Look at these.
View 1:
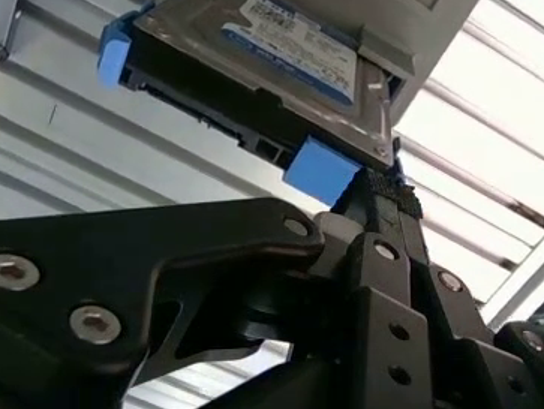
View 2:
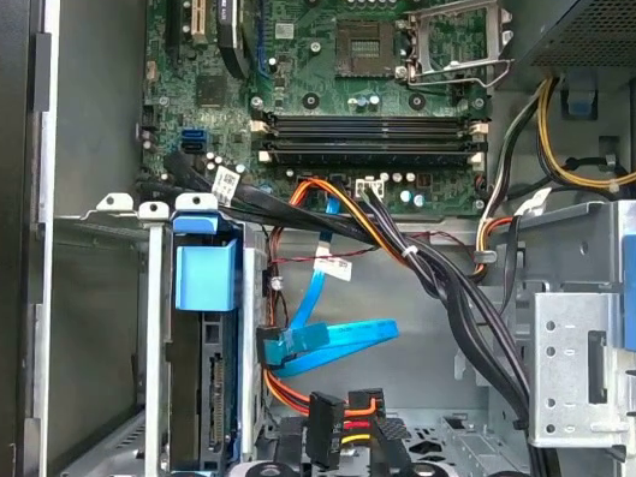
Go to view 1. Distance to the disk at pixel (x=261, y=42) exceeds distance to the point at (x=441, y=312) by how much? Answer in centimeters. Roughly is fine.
14 centimetres more distance.
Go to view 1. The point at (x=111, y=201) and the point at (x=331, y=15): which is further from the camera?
The farther one is the point at (x=111, y=201).
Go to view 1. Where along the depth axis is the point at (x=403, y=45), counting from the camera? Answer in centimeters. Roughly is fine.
The depth is 34 centimetres.
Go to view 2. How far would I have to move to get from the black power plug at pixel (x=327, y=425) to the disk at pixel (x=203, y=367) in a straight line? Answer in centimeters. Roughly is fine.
Roughly 6 centimetres.
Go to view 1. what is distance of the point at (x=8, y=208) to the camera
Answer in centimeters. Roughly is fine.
Close to 44 centimetres.
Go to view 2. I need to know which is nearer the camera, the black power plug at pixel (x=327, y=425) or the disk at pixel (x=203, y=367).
Should be the black power plug.
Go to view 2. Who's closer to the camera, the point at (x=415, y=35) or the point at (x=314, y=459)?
the point at (x=314, y=459)
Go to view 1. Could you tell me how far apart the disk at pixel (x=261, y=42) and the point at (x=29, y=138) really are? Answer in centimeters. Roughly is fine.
Best guess: 23 centimetres.
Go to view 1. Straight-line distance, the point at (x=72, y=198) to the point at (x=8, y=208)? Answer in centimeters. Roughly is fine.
~5 centimetres
